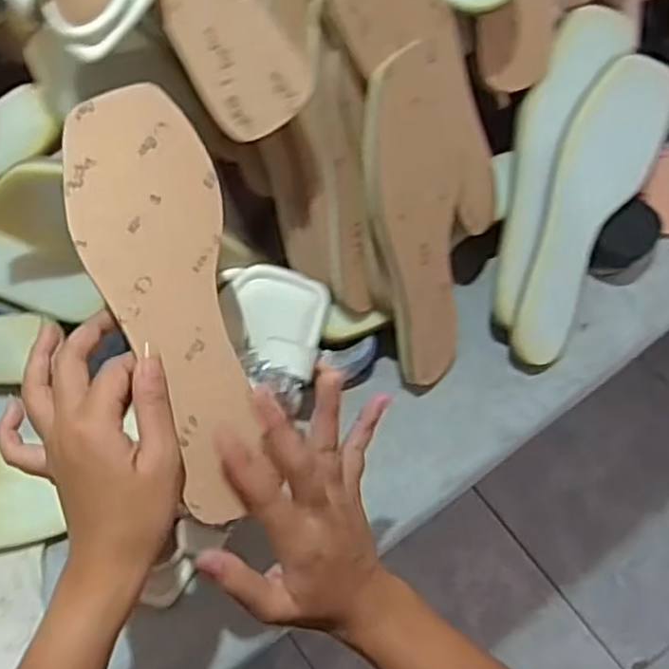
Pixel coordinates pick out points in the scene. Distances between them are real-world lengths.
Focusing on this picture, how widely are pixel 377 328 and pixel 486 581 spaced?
865 millimetres

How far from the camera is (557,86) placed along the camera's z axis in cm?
57.5

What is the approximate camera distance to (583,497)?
1.35m

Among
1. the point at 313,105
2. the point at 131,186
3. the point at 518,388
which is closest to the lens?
the point at 131,186

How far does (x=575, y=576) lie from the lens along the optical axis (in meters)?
1.32

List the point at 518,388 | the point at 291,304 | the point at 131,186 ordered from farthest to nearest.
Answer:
the point at 518,388
the point at 291,304
the point at 131,186

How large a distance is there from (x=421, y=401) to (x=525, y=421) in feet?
0.26

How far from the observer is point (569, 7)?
587 mm

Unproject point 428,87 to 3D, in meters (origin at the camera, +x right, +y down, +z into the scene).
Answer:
(0.054, -0.154, 0.489)

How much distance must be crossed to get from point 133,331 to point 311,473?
114mm

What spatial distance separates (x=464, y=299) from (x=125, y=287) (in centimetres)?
32.9

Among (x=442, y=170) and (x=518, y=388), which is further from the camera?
(x=518, y=388)

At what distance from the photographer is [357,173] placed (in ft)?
1.64

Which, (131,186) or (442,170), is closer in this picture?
(131,186)

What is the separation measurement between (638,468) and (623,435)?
0.07 metres

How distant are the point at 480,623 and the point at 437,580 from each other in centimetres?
10.0

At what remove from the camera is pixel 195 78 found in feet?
1.43

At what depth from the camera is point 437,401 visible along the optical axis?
59.7 cm

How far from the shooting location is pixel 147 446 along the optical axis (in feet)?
1.14

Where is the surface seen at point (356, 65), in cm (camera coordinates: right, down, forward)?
(0.9, -16.2, 46.4)

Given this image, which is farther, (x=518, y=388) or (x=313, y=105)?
(x=518, y=388)

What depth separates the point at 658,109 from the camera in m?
0.61

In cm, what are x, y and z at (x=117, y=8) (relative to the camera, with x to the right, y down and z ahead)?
(-12.3, -18.1, 40.7)
